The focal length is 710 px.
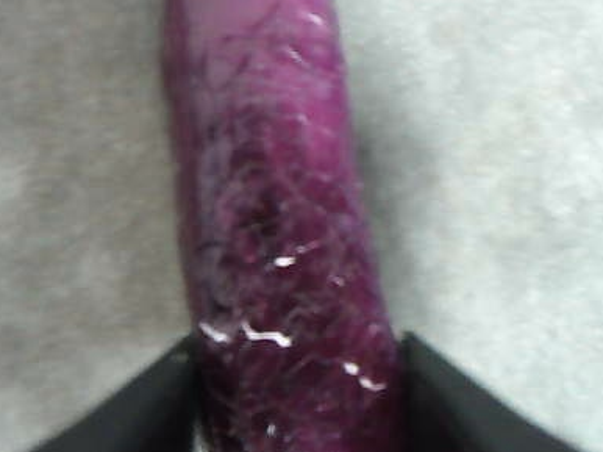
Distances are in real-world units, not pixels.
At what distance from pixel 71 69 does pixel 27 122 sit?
1.4 cm

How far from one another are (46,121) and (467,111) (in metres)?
0.093

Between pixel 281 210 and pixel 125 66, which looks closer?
pixel 281 210

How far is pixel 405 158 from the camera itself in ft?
0.527

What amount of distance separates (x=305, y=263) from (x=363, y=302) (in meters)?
0.011

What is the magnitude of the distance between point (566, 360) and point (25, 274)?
122 mm

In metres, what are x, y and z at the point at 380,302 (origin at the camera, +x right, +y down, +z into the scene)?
(0.012, 0.012, 0.110)

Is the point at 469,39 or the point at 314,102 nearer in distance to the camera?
the point at 314,102

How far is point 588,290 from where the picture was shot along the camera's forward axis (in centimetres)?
16.9

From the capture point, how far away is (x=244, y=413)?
0.102m

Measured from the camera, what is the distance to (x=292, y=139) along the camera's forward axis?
0.109 meters

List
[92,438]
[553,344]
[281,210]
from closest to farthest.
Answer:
1. [92,438]
2. [281,210]
3. [553,344]

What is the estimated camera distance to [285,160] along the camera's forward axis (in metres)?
0.108

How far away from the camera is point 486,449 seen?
0.082m

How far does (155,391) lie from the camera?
9.8cm

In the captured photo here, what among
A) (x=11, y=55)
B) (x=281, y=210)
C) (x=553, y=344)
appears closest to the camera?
(x=281, y=210)

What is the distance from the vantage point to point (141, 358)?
15.0cm

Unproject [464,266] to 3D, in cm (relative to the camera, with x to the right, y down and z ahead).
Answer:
(3.7, 0.9, 16.3)

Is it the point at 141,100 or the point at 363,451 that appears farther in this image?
the point at 141,100

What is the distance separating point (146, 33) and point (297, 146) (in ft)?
0.197

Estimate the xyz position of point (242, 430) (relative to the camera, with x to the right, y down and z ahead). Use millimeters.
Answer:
(-8, 27, 94)

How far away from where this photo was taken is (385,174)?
0.524ft
